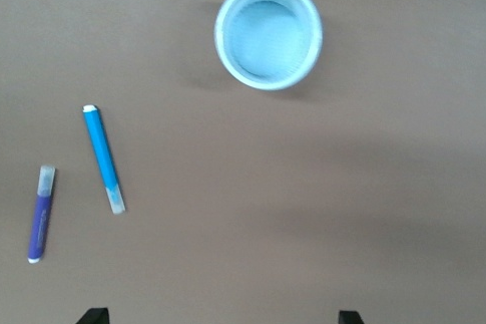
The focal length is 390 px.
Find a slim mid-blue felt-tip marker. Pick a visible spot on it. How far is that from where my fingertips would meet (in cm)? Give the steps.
Where the fingertips would meet: at (228, 320), depth: about 16.4 cm
Slim mid-blue felt-tip marker: at (92, 114), depth: about 43.5 cm
Forward = object depth - fingertip depth = 43.5 - 16.4 = 27.1 cm
Right of the fingertips: about -17.1 cm
Down from the fingertips: about -13.2 cm
Straight-line distance = sqrt(forward^2 + right^2 + down^2) = sqrt(27.1^2 + (-17.1)^2 + (-13.2)^2) = 34.7 cm
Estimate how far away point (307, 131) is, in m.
0.451
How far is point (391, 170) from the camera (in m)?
0.465
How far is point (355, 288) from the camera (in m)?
0.513
